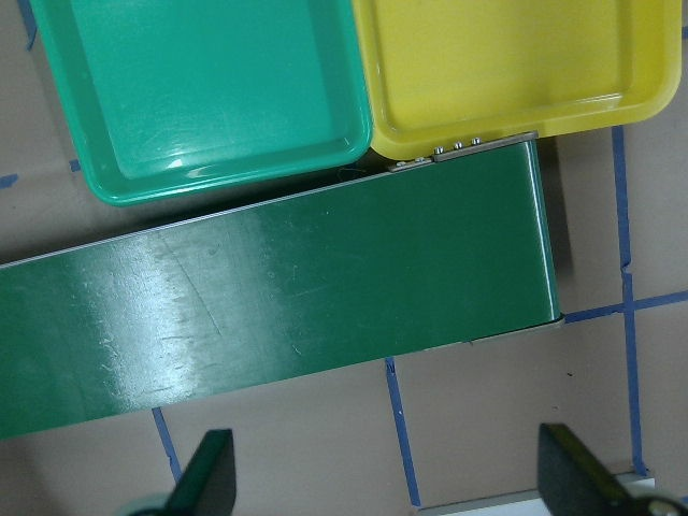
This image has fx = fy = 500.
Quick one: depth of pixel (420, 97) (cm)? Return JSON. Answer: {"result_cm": 43.5}
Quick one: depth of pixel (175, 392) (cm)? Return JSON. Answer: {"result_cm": 43.0}
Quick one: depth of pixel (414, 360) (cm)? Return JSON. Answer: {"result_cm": 49.9}
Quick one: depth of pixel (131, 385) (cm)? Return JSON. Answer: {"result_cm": 42.9}
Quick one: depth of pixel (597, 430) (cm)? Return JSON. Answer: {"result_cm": 51.8}
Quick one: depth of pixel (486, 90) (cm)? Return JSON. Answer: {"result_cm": 43.3}
